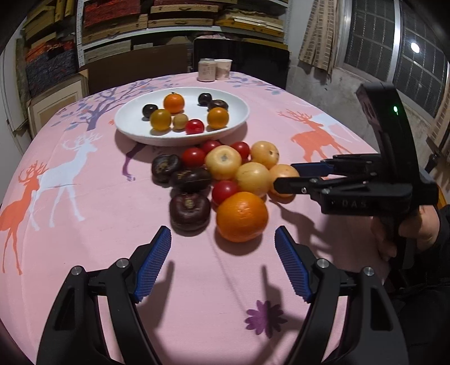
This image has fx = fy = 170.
how far away is the dark fruit from the camera in this shot
Roughly 0.158 m
Does the orange have a width larger than 0.02 m?
Yes
What is the distance between the paper cup at pixel (223,69) and the can at pixel (206,70), measured point to point?
Roughly 0.073 m
depth of the paper cup
Roughly 0.553 m
